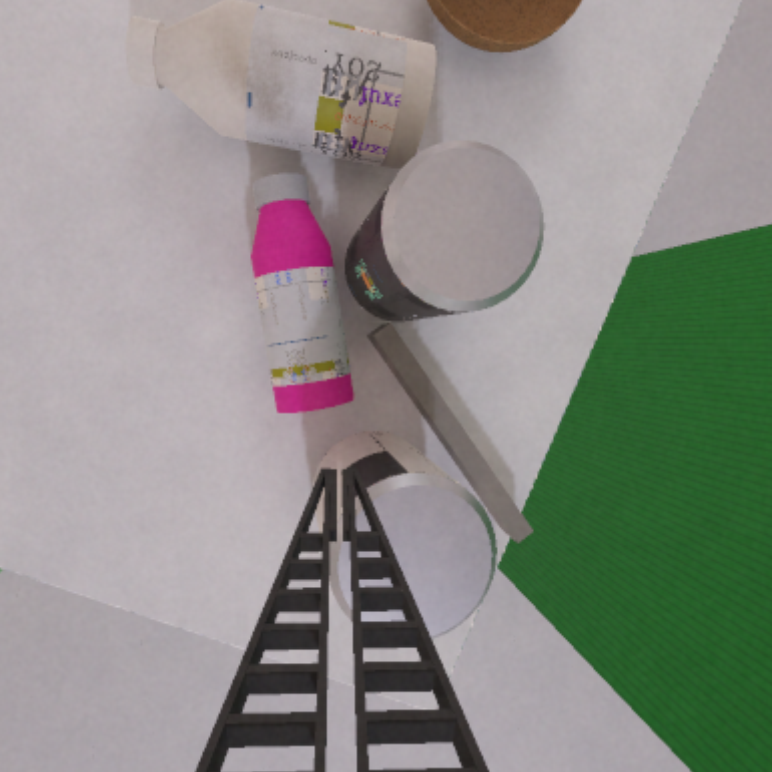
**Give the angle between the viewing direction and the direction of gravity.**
13 degrees

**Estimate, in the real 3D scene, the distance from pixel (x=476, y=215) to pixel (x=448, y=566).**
14.3 cm

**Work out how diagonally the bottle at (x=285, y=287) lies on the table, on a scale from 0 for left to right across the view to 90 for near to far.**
81 degrees

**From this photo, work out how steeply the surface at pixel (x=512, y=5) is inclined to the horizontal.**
2 degrees

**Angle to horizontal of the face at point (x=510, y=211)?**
0 degrees

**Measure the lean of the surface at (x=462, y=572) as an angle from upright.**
90 degrees

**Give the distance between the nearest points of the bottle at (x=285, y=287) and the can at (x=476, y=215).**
0.8 cm

